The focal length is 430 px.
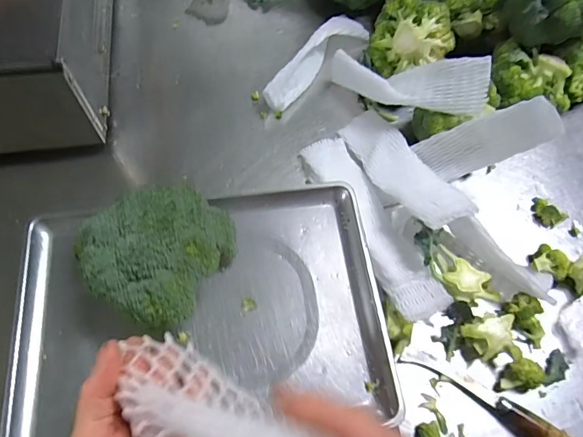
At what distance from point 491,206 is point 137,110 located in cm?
53.8

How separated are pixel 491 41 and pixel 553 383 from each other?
0.538 meters

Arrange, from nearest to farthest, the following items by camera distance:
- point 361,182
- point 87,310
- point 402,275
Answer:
1. point 87,310
2. point 402,275
3. point 361,182

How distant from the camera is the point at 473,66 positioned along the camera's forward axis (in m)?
0.521

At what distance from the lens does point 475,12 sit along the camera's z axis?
63.2 cm

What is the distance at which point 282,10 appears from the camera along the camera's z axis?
0.753m

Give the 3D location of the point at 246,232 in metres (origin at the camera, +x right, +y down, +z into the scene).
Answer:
(-0.047, 0.014, 0.451)

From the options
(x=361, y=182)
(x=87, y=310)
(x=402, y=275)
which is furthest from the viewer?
(x=361, y=182)

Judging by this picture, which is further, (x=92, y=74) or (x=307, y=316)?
(x=92, y=74)

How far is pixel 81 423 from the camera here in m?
0.229

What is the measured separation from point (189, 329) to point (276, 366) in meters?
0.091

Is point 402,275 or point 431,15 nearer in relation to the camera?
point 402,275

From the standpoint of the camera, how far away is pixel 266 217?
46.1 centimetres

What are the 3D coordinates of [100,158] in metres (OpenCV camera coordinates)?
(-0.276, -0.087, 0.619)

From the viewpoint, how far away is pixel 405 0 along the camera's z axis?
2.010 ft

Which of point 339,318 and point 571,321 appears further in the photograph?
point 571,321

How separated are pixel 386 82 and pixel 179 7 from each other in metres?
0.391

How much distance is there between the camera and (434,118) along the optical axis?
55.9 cm

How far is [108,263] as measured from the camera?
339mm

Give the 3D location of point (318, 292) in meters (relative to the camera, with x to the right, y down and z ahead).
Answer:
(0.027, 0.074, 0.432)

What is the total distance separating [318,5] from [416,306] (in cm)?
55.3

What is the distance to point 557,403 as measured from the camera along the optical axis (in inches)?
19.60

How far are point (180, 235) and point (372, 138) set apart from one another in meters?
0.351
